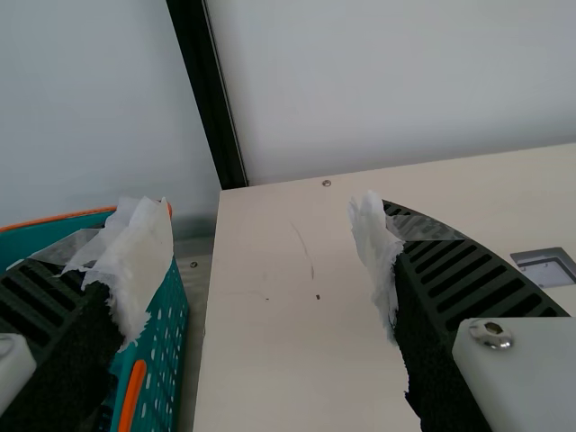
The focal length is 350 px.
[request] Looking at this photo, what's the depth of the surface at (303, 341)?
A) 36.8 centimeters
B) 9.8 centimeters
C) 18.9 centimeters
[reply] A) 36.8 centimeters
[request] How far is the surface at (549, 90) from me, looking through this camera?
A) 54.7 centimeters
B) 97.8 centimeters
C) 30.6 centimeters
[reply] A) 54.7 centimeters
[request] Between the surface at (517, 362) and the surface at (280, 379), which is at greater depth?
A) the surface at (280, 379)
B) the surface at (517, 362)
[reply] A) the surface at (280, 379)
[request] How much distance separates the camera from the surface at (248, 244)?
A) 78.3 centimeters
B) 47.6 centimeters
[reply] B) 47.6 centimeters
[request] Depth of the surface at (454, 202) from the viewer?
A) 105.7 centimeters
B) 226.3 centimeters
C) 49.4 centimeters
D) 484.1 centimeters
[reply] C) 49.4 centimeters
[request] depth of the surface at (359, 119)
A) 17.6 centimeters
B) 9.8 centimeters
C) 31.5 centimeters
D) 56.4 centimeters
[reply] D) 56.4 centimeters
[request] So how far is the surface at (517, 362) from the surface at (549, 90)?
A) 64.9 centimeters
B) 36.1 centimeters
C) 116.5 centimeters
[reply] A) 64.9 centimeters
